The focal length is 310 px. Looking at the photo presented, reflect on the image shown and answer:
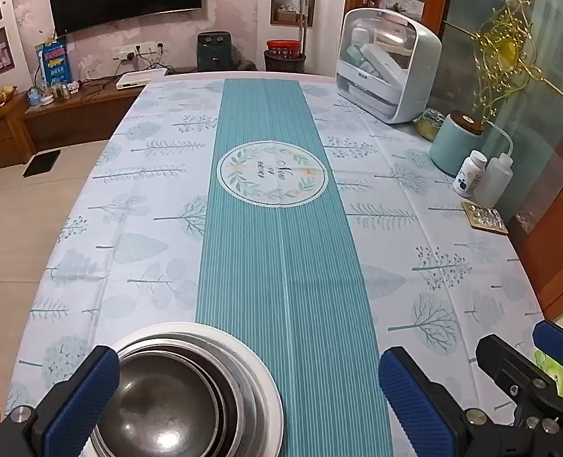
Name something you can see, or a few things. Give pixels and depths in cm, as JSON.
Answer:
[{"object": "table", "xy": [282, 272], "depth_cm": 41.5}, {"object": "teal canister", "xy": [454, 145], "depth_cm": 59.4}, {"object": "large white plate", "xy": [263, 394], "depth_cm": 28.7}, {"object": "white dish cabinet", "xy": [388, 66], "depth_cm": 67.6}, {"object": "pill pack", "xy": [486, 219], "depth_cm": 54.3}, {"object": "steel bowl", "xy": [158, 414], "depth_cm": 20.8}]

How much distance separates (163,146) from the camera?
59.4cm

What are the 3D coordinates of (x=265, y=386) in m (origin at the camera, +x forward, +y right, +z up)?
(0.293, -0.014, -0.163)

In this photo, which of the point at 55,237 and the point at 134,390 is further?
the point at 55,237

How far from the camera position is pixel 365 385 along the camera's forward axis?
1.043 feet

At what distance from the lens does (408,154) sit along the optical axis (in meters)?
0.671

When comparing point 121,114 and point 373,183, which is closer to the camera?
point 373,183

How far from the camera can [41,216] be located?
1.361 metres

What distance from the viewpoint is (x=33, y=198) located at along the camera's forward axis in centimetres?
146.0

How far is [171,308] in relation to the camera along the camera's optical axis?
0.359m

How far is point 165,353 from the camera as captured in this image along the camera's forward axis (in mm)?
240

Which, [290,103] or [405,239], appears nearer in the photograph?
[405,239]

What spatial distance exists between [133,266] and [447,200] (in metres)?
0.591

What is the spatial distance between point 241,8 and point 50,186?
1698 mm

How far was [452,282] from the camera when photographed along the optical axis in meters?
0.434

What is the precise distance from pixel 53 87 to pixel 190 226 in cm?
211.3

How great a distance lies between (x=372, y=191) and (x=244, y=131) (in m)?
0.303

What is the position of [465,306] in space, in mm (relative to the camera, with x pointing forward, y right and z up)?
(407, 289, -110)
